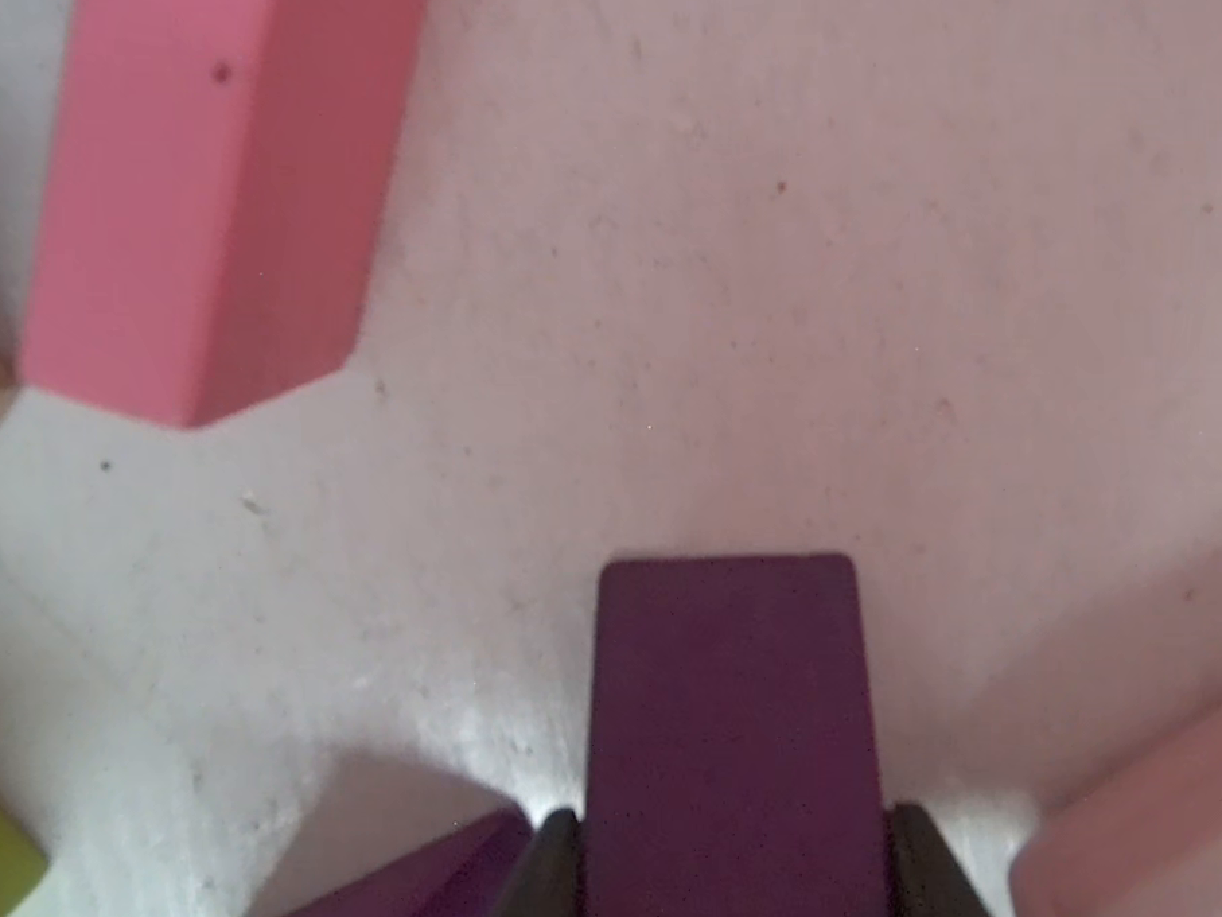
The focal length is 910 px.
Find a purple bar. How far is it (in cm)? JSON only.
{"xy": [735, 780], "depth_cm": 8.9}
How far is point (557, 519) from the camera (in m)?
0.10
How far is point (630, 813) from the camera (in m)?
0.09
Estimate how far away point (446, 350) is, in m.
0.10
